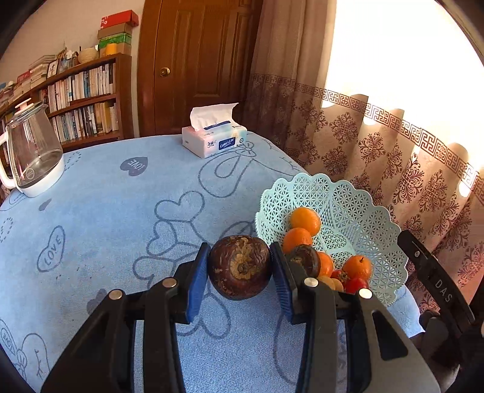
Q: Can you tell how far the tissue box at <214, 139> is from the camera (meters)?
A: 0.368 m
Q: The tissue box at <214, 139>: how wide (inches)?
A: 5.1 in
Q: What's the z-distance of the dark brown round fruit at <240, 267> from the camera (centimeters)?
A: 9.8 cm
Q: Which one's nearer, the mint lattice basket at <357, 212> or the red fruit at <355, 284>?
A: the red fruit
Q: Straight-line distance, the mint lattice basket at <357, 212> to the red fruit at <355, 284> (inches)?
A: 5.5 in
